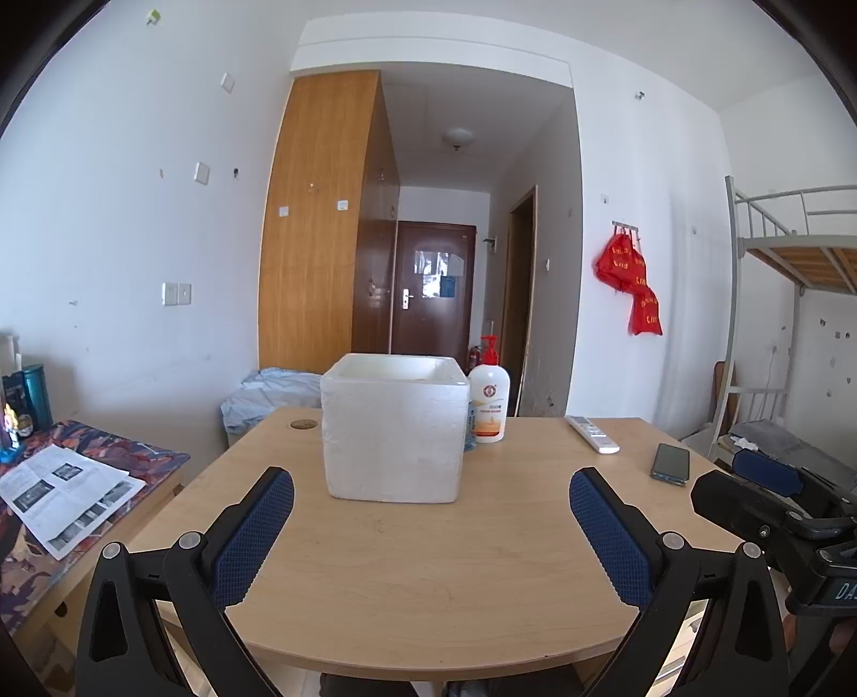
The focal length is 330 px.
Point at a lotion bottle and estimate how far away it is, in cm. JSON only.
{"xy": [489, 380], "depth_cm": 58.1}
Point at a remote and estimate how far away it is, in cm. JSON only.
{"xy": [581, 424], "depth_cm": 66.6}
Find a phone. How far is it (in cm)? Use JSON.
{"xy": [670, 468], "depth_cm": 46.0}
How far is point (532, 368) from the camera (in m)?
2.462
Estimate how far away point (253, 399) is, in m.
1.429
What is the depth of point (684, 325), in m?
1.762
